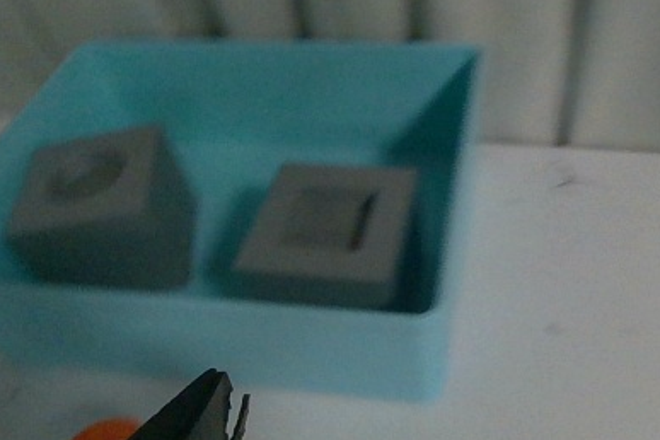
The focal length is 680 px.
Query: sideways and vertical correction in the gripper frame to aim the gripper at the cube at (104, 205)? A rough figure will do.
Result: 201 millimetres to the left, 126 millimetres down
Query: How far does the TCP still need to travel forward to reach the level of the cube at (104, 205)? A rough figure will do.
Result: 284 millimetres
